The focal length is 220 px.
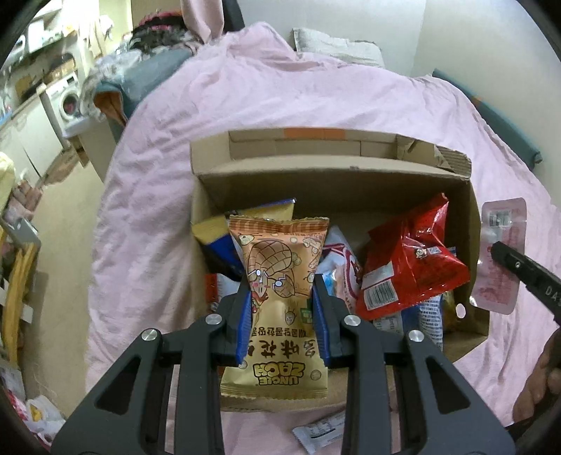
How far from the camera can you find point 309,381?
8.8 centimetres

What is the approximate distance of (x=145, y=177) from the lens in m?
0.296

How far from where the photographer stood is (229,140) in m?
0.303

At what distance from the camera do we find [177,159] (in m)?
0.327

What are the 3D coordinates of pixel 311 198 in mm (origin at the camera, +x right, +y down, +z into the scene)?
(28, -26, 205)

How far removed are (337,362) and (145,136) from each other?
39.1 centimetres

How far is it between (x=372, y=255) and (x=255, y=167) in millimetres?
140

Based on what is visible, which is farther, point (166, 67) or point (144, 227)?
point (166, 67)

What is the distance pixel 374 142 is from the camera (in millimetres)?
317

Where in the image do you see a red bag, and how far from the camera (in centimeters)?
(410,259), 14.9 centimeters

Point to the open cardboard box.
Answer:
(326,182)

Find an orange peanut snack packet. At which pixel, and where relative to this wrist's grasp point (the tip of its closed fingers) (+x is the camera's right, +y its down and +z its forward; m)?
(281, 266), offset (0.000, -0.014, -0.021)

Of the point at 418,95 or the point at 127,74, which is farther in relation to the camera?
the point at 418,95

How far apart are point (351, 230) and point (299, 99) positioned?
0.481 meters

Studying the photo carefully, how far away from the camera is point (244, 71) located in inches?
22.01

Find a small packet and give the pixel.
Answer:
(319, 434)

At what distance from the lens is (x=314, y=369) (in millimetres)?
91

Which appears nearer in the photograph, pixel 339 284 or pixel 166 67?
pixel 339 284

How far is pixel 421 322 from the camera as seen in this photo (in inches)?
5.70

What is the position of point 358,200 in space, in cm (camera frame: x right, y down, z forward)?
(8.1, -2.6, 21.7)

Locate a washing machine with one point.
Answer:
[67,102]

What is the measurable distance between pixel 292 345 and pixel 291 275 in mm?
37
